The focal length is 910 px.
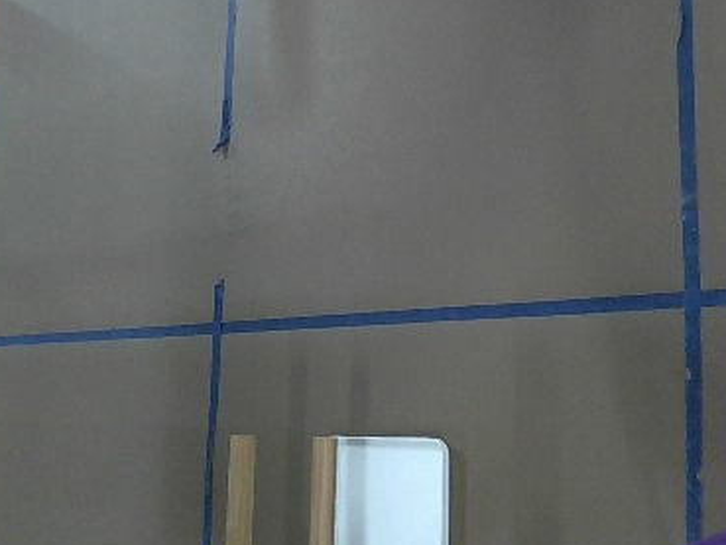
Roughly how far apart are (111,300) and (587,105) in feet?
1.601

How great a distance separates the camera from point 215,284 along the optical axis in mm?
784

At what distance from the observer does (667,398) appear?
1.737 feet

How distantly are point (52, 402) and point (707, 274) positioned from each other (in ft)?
2.101

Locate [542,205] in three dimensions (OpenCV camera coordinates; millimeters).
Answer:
(119, -44, 602)

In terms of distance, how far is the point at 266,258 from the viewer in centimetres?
75.1

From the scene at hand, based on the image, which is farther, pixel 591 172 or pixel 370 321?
pixel 370 321

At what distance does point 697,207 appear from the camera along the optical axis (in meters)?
0.538

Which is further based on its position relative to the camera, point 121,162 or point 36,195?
point 36,195

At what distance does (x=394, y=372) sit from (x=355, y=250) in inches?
3.99

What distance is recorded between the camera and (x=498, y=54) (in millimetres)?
643

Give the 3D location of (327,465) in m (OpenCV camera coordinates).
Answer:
(-0.022, 0.118, 0.553)

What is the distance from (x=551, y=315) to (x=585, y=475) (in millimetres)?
104

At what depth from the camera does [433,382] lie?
0.633 metres

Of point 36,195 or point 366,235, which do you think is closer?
point 366,235

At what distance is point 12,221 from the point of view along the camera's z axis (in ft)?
3.231

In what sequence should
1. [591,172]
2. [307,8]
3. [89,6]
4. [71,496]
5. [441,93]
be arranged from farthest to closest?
[89,6], [71,496], [307,8], [441,93], [591,172]

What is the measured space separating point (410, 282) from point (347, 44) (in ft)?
0.671

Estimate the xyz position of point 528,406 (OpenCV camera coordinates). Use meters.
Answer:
(0.108, 0.087, 0.585)

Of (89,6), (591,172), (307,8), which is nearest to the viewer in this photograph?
(591,172)

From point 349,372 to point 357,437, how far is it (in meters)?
0.050

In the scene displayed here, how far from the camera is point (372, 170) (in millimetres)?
696

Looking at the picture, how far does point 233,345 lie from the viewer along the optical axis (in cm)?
76.0
